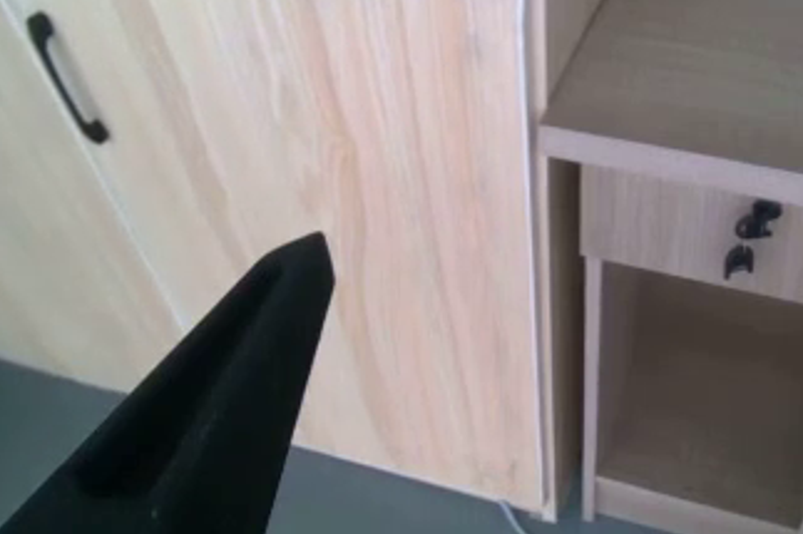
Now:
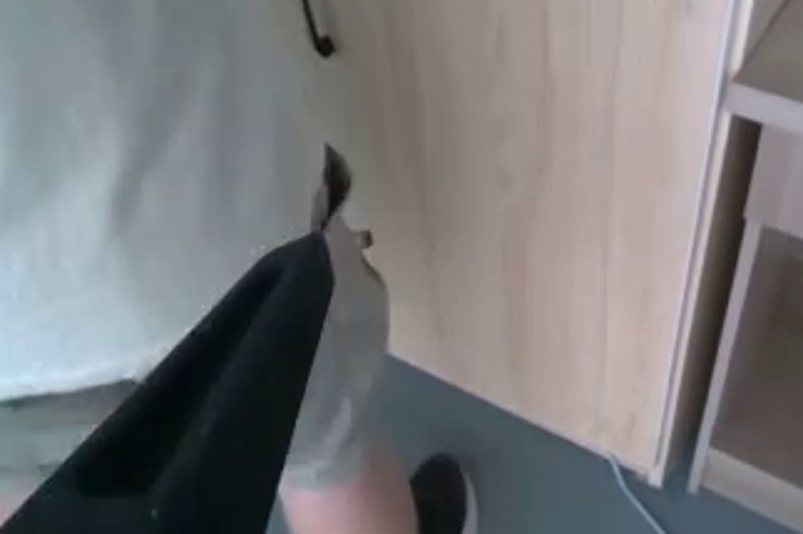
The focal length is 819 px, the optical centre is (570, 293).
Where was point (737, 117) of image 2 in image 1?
[553, 159]
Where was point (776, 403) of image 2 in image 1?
[656, 417]
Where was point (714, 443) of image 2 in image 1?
[600, 472]
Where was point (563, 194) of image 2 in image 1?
[390, 256]
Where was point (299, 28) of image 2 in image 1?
[61, 115]
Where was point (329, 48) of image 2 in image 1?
[101, 133]
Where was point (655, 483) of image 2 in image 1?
[549, 518]
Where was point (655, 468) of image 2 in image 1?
[545, 504]
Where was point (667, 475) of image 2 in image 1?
[560, 509]
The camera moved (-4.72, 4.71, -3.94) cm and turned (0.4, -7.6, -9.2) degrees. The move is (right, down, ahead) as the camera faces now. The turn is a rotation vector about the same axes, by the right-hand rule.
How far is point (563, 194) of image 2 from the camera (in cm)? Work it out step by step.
In image 1: (390, 256)
Lens distortion: small
Without the rotation = (390, 256) rotated by (-0.4, 7.6, 9.2) degrees = (508, 243)
Parallax in x = 508 - 563 = -55 px
Pixels from centre = 508 - 570 = -62 px
Depth = (focal length · move right - pixels from centre · move ahead) / parallax = (819 · (-4.72) - (-62) · (-3.94)) / (-55) = (-3865.68 - 244.28) / (-55) = -4109.96 / (-55) = 74.7 cm
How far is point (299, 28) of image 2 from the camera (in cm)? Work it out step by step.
In image 1: (61, 115)
Lens distortion: small
Without the rotation = (61, 115) rotated by (-0.4, 7.6, 9.2) degrees = (232, 67)
Parallax in x = 232 - 299 = -67 px
Pixels from centre = 232 - 570 = -338 px
Depth = (focal length · move right - pixels from centre · move ahead) / parallax = (819 · (-4.72) - (-338) · (-3.94)) / (-67) = (-3865.68 - 1331.72) / (-67) = -5197.4 / (-67) = 77.6 cm
